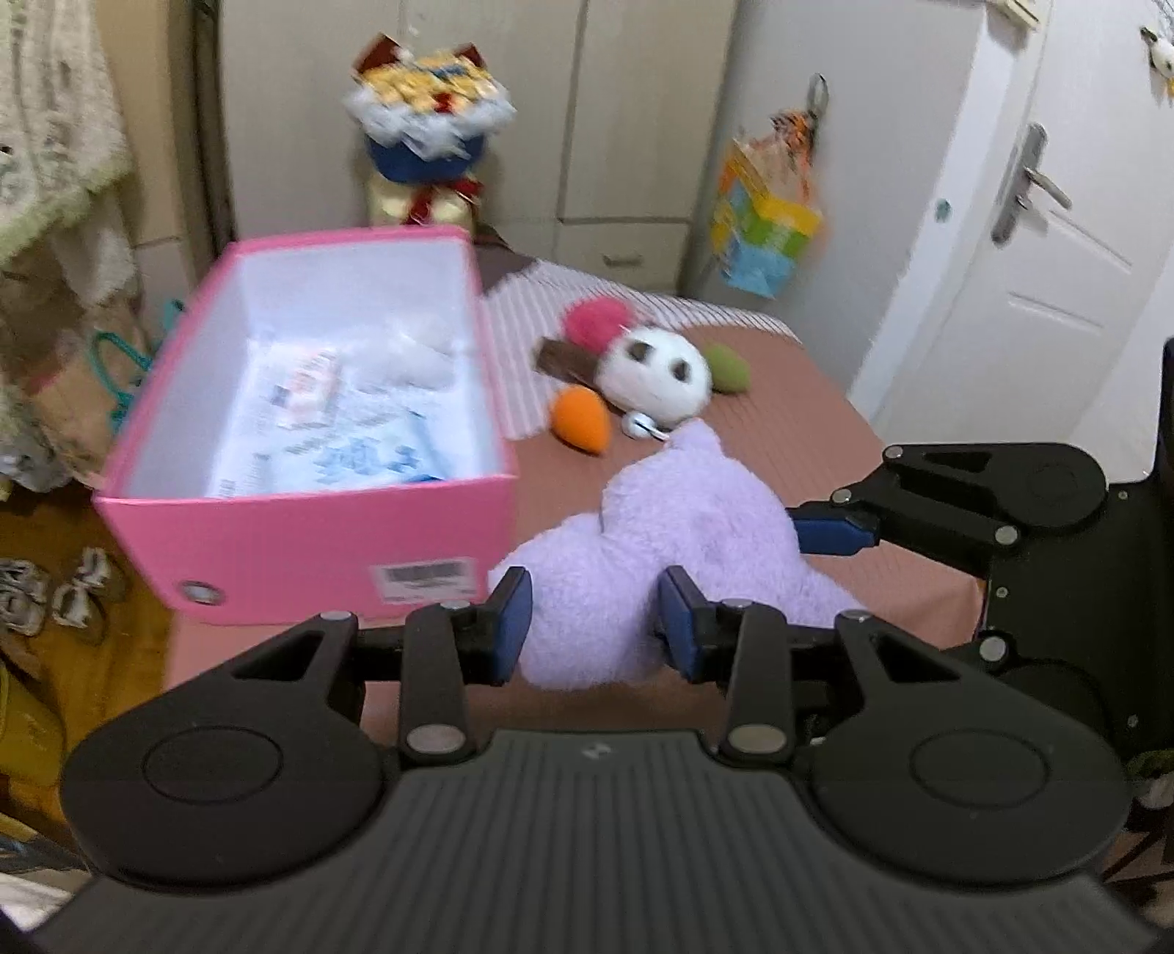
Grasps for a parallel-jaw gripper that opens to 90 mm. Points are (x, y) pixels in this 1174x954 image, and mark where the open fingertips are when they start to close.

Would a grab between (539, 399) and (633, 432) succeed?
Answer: No

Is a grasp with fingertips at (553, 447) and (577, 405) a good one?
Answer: Yes

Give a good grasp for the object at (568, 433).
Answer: [[536, 417], [621, 441]]

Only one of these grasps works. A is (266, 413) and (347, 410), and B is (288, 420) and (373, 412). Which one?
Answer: A

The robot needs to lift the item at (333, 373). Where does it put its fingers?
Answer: [[272, 393], [353, 390]]

